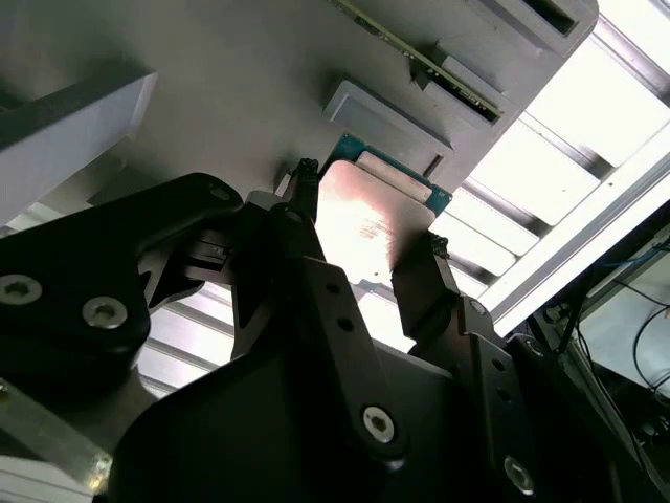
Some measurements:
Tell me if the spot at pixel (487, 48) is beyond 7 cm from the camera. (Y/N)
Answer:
Y.
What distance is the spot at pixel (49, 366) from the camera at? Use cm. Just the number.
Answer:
5.8
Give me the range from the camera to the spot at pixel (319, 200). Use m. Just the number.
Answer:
0.139
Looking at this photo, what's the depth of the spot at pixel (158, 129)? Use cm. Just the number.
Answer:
18.7
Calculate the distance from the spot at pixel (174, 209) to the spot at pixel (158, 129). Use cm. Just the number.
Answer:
11.2
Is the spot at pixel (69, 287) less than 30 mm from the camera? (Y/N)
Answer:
N.
